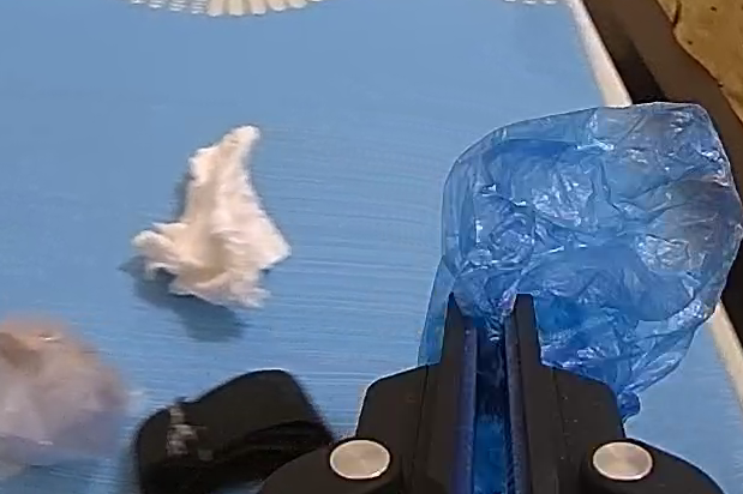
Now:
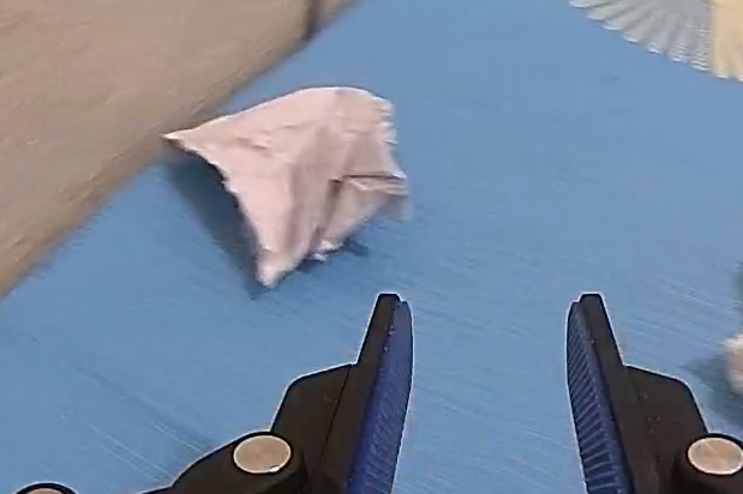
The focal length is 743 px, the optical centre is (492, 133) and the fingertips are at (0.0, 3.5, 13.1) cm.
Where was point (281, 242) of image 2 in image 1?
out of view
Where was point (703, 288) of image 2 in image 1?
[157, 201]
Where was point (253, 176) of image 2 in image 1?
out of view
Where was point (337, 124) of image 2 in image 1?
out of view
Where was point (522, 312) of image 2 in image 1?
[11, 248]
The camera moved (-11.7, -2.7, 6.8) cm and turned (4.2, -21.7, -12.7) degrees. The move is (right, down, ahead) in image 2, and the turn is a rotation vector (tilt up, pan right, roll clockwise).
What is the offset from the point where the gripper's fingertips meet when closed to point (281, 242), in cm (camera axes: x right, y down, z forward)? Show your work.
In image 1: out of view, so can't triangulate
Depth ≈ 23.3 cm
Right of the camera ≈ -6.9 cm
Down from the camera ≈ 3.5 cm
Offset = (right, down, depth) - fingertips = (-6.9, 3.5, 23.3) - (0.0, 3.5, 13.1) = (-6.9, 0.0, 10.2) cm
Between the fingers? no
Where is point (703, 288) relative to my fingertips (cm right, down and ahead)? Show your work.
In image 1: (157, 201)
Lens distortion: too large to triangulate
Depth ≈ 26.8 cm
Right of the camera ≈ 8.0 cm
Down from the camera ≈ 5.8 cm
Offset = (right, down, depth) - fingertips = (8.0, 5.8, 26.8) - (0.0, 3.5, 13.1) = (8.0, 2.3, 13.7) cm
Between the fingers? no
